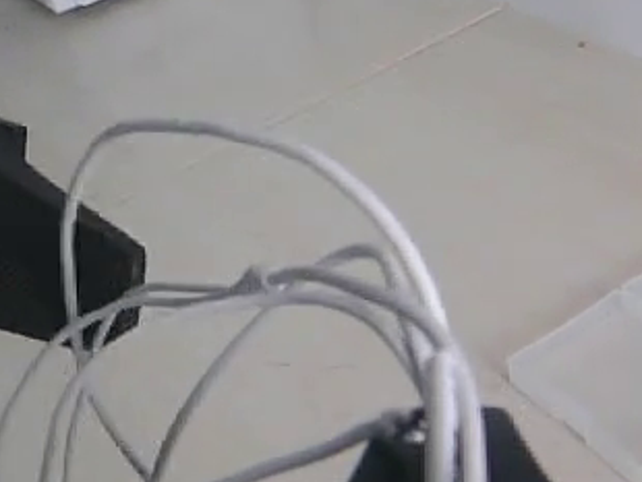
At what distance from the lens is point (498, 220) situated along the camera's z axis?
73.6cm

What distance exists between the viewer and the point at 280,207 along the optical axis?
0.809 meters

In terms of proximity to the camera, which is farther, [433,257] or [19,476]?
[433,257]

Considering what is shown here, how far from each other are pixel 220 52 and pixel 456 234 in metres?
0.428

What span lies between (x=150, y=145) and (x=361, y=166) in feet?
0.690

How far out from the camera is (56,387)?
2.301ft

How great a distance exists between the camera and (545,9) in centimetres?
95.2

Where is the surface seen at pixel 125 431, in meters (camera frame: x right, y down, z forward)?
(-0.119, 0.117, 0.654)

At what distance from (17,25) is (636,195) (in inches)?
31.34

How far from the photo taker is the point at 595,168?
75.9 cm

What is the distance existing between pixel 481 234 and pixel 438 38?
1.047 feet

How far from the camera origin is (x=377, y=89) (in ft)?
3.035

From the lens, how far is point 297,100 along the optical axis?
3.095 feet

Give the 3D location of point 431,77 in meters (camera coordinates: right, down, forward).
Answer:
(0.101, -0.150, 0.925)

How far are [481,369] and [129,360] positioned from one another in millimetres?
240

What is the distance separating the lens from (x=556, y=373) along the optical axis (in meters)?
0.603

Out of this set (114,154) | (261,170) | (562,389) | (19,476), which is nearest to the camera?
(562,389)

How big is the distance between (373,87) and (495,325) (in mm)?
347

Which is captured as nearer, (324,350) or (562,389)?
(562,389)

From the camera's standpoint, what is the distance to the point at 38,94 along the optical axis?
106.7 centimetres

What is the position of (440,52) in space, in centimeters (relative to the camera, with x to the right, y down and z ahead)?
(11.3, -17.9, 95.6)

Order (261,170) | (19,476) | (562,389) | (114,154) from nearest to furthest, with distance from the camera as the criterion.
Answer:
(562,389) → (19,476) → (261,170) → (114,154)

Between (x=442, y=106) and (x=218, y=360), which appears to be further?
(x=442, y=106)
